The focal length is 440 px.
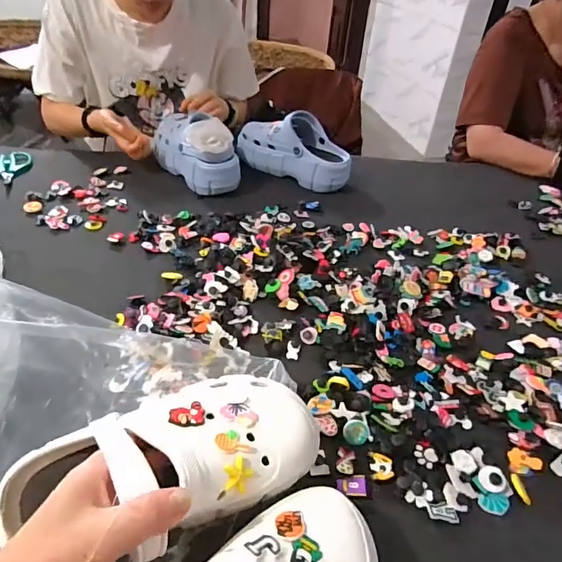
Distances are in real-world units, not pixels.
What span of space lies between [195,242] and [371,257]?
0.975 ft

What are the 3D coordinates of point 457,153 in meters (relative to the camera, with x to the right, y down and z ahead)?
(0.550, -0.396, 1.365)

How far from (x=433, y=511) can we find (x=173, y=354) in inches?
12.47

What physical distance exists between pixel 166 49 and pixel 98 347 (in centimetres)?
79.4

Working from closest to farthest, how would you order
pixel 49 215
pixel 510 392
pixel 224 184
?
pixel 510 392 → pixel 49 215 → pixel 224 184

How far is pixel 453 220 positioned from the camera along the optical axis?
3.004 ft

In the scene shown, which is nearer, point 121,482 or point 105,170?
point 121,482

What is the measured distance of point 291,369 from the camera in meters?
0.535

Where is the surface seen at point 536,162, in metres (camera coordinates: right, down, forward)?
(0.628, -0.290, 1.077)

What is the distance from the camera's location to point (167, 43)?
1.000m

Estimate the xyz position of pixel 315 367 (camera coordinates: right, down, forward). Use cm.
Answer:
(4.2, 10.6, 53.8)

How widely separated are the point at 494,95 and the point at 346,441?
3.588 feet

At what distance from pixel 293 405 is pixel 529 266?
63.5 centimetres

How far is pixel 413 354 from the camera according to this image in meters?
0.559

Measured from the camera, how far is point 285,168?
0.908 m

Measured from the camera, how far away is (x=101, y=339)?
49.1 centimetres

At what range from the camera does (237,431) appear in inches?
13.91

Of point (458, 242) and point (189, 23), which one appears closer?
point (458, 242)

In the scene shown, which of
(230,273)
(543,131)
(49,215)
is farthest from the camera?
(543,131)

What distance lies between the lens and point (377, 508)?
1.353 ft

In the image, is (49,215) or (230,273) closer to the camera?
(230,273)

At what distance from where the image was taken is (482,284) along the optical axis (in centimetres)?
68.2

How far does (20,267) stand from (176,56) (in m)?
0.644
